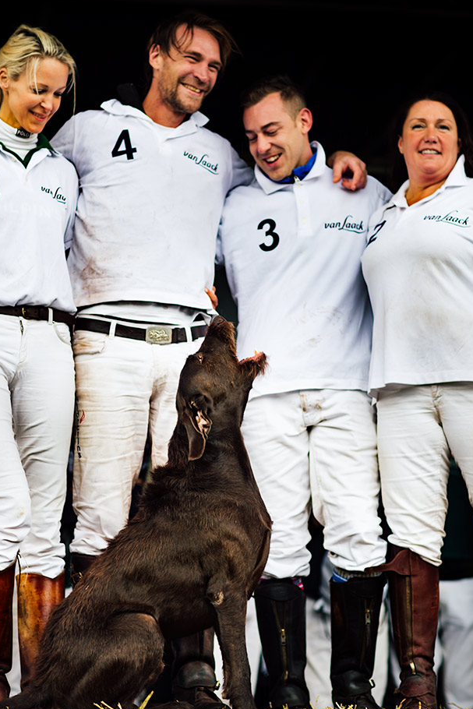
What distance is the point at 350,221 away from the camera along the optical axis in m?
9.30

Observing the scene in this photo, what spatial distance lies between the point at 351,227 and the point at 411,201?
1.39 ft

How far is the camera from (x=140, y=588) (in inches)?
262

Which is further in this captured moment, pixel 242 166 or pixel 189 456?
pixel 242 166

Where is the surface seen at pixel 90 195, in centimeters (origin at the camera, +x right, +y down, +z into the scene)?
(-78, -85, 885)

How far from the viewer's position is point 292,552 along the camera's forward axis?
8.45m

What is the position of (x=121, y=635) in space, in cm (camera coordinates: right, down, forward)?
(-45, 108, 639)

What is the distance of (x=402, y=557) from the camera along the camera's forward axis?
8.13 metres

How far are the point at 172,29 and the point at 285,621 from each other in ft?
11.2

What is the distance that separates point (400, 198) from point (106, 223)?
63.4 inches

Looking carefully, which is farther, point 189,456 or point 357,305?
point 357,305

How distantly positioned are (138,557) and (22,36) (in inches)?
114

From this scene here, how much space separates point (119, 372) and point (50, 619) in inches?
70.4

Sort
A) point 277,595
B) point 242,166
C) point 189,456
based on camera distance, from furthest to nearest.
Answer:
point 242,166, point 277,595, point 189,456

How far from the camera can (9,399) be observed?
7.66 m

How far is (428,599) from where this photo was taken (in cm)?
811

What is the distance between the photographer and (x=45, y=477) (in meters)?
7.84

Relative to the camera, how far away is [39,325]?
786 centimetres

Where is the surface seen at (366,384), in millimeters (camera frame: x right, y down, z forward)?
(703, 162, 8948)

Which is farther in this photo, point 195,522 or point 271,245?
point 271,245

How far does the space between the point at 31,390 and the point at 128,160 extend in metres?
1.75

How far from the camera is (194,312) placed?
8.87 m

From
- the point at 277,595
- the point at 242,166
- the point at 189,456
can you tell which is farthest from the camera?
the point at 242,166
